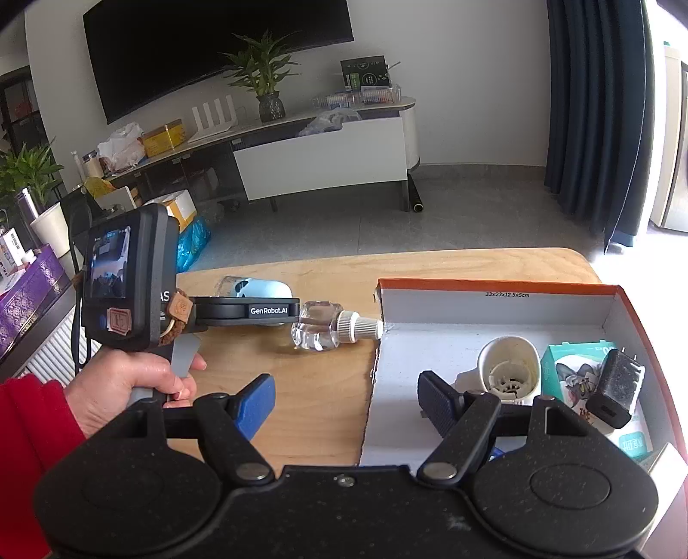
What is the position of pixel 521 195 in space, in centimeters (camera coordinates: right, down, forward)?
(78.1, -46.9, 121.4)

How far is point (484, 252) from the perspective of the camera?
341 mm

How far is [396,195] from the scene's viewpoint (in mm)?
1335

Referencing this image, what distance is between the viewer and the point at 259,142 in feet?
3.39

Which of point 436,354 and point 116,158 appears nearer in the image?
point 436,354

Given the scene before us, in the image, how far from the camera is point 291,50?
1016 millimetres

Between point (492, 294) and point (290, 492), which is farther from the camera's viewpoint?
point (492, 294)

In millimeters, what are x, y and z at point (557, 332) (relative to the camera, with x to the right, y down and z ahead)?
(183, 27, 232)

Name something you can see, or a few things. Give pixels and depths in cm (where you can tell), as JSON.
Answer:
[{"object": "small clear bottle", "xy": [319, 329]}, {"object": "teal cartoon packet", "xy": [576, 378], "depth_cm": 17.0}, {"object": "purple box", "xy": [30, 287]}, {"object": "orange-rimmed white box", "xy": [495, 308], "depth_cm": 24.4}, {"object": "black charger", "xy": [618, 393]}, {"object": "jar", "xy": [257, 287], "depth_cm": 27.7}]

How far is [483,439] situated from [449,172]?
1.55 meters

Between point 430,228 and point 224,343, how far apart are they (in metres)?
0.96

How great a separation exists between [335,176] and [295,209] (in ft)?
1.27

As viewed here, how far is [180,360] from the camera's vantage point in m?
0.20

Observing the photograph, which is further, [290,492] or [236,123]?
[236,123]

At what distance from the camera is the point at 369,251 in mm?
1055

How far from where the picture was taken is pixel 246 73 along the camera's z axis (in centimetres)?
97.2

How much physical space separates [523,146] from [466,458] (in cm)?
163.7

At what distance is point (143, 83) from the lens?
42.18 inches
